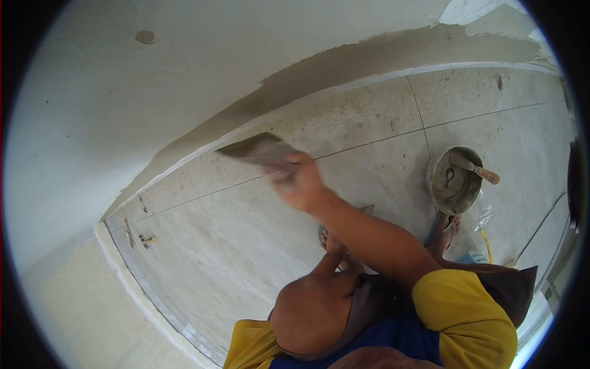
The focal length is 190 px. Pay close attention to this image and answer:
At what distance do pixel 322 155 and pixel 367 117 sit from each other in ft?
0.529

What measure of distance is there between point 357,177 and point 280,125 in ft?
0.835

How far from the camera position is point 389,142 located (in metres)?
0.444

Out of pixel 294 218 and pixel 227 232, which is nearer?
pixel 294 218

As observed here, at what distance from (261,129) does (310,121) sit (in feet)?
0.472

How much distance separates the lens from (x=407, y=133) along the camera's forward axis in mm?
422

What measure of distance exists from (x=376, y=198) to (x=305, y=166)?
0.271m

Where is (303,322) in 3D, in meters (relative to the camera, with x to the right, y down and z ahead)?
(0.009, 0.162, 0.181)

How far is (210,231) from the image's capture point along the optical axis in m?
0.723

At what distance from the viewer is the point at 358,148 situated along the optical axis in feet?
1.551

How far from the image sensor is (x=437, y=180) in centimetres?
42.2

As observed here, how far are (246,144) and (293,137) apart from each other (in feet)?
0.625

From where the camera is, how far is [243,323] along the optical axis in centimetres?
28.9

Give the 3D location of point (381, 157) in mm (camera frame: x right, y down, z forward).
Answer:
(229, -73, 463)

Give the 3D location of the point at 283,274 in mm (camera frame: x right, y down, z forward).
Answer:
(-45, 341, 668)

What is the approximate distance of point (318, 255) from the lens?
0.598 metres

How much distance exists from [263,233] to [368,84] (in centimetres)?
57.1

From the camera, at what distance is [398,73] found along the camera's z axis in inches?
13.41

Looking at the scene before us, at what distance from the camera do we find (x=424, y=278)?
0.208 metres
